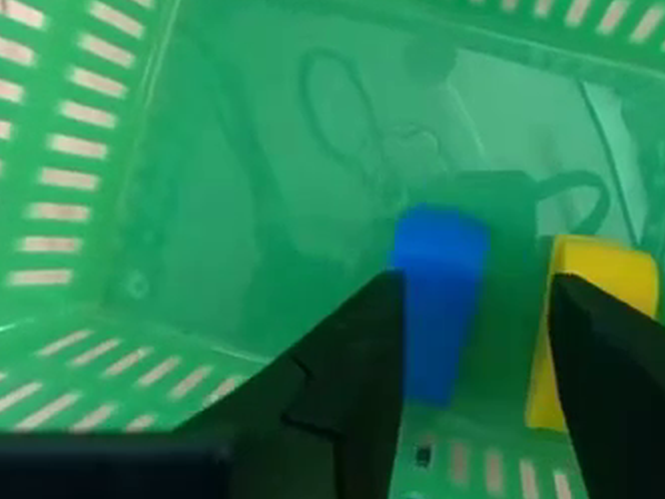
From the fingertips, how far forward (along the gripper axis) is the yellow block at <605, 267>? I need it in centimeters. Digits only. 1.0
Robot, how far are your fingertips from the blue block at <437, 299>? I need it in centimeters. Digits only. 1.2
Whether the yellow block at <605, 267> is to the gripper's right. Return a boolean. true
